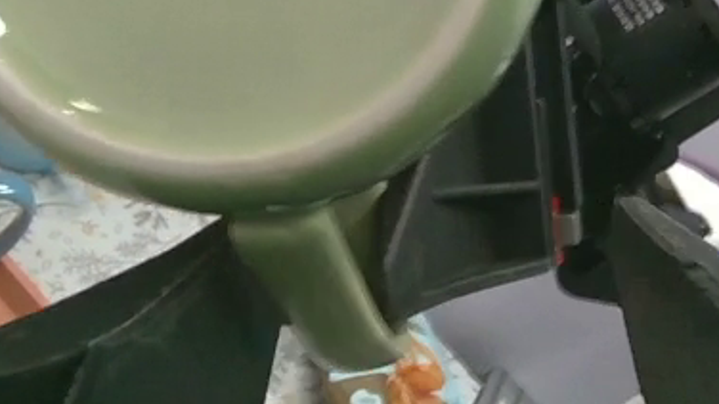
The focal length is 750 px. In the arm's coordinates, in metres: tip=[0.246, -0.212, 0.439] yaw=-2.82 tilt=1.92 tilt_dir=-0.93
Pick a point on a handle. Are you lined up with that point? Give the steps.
Handle: pixel (314, 276)
Spot straight below the gripper: (414, 246)
Gap right in the image ≈ -0.022 m
Gap up in the image ≈ -0.037 m
Image right, in the arm's axes = (cos(yaw), sin(yaw)) = (cos(-2.82), sin(-2.82)) = (-0.949, -0.316)
Image up, in the arm's axes = (-sin(yaw), cos(yaw)) = (0.316, -0.949)
Move = gap right · image right + gap up · image up = -0.022 · (-0.949, -0.316) + (-0.037) · (0.316, -0.949) = (0.009, 0.042) m
Target = tip + move = (0.246, -0.212) + (0.009, 0.042) = (0.255, -0.170) m
Length of the move = √(0.009² + 0.042²) = 0.043 m
Lined up (within 0.02 m)? 0.043 ≥ 0.02, so no
